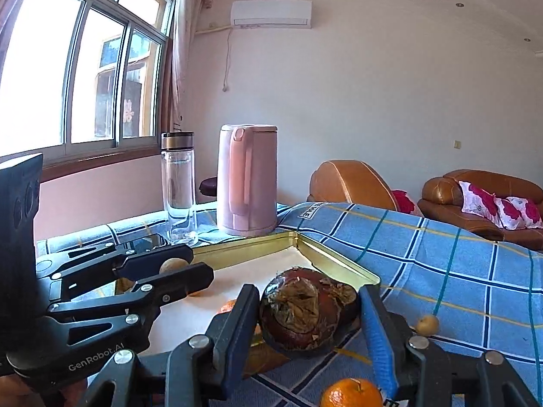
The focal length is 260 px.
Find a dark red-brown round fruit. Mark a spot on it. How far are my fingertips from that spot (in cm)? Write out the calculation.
Where the fingertips would meet: at (309, 295), depth ≈ 12.9 cm
Dark red-brown round fruit: at (308, 320), depth ≈ 10.0 cm
Forward = object depth − fingertip depth = 10.0 − 12.9 = -2.9 cm
Right of the fingertips ≈ -0.1 cm
Down from the fingertips ≈ 0.2 cm
Straight-line distance = √(forward² + right² + down²) = √((-2.9)² + (-0.1)² + 0.2²) = 2.9 cm
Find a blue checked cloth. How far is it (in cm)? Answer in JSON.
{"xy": [497, 296], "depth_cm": 32.0}
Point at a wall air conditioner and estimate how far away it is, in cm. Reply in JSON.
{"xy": [271, 14], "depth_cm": 192.2}
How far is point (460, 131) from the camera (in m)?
2.480
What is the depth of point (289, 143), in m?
2.505
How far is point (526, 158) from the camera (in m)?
2.540
